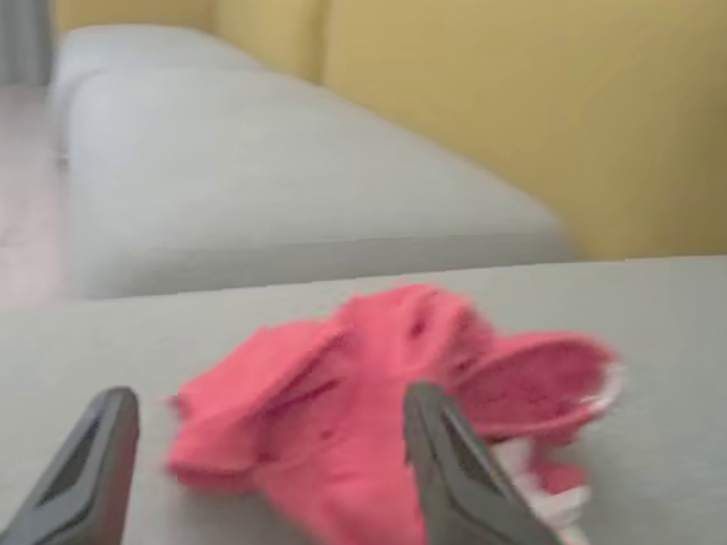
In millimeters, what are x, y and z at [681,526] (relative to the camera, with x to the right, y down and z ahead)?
(134, 108, 297)

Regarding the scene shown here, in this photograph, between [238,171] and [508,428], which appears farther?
[238,171]

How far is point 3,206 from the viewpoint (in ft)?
5.578

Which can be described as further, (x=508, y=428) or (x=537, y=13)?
(x=537, y=13)

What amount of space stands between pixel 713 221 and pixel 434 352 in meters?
0.694

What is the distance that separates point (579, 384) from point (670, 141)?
2.037 feet

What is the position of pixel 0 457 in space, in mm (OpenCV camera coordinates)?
(-162, 82, 281)

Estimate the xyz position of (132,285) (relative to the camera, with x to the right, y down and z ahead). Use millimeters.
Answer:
(-228, 12, 656)

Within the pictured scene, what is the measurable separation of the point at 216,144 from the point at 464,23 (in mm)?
485

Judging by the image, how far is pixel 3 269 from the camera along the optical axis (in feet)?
4.463

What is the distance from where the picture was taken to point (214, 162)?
837mm

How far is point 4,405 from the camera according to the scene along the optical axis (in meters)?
0.316

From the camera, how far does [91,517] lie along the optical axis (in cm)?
7.3

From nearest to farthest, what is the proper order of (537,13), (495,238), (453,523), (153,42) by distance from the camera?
(453,523) < (495,238) < (537,13) < (153,42)

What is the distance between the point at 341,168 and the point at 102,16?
224.9 cm

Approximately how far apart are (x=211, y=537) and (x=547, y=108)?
83.2 centimetres

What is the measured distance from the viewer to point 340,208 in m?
0.765

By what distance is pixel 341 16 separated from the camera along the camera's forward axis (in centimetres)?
162.4

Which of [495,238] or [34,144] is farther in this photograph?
[34,144]

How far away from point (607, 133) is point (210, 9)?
228.0 cm

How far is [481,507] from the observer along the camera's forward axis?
0.266 feet

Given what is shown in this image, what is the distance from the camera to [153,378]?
1.156 ft

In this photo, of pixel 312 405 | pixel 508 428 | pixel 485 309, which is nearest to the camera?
pixel 312 405
